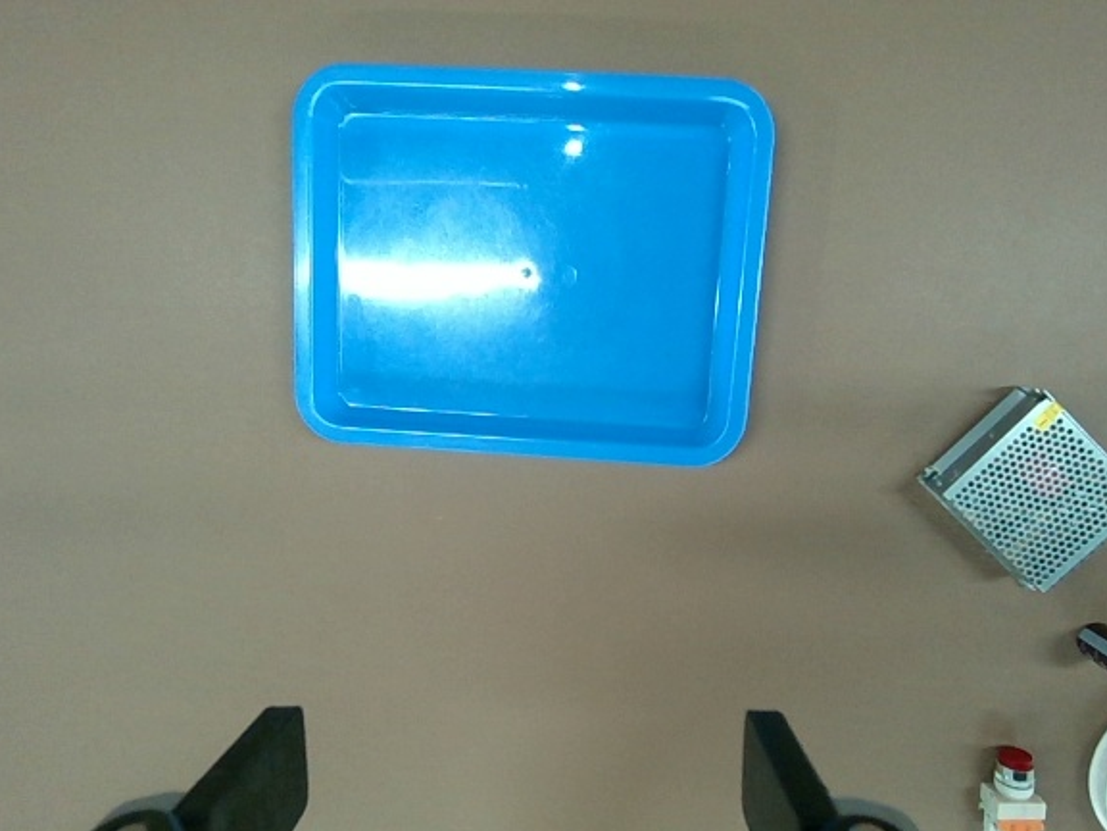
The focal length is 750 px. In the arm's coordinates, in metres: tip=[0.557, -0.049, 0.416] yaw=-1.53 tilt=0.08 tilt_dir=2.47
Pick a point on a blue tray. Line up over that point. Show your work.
Blue tray: pixel (529, 249)
Spot straight below the gripper: (588, 468)
Error right in the image ≈ -0.040 m
Error up in the image ≈ 0.165 m
Image right, in the arm's axes = (cos(yaw), sin(yaw)) = (cos(-1.53), sin(-1.53)) = (0.041, -0.999)
Image up, in the arm's axes = (-sin(yaw), cos(yaw)) = (0.999, 0.041)
Move = error right × image right + error up × image up = -0.040 × (0.041, -0.999) + 0.165 × (0.999, 0.041) = (0.163, 0.047) m
New position = tip + move = (0.557, -0.049) + (0.163, 0.047) = (0.720, -0.002) m
Length of the move = √(0.163² + 0.047²) = 0.170 m
Lined up to begin with (within 0.02 m)? 0.170 ≥ 0.02, so no
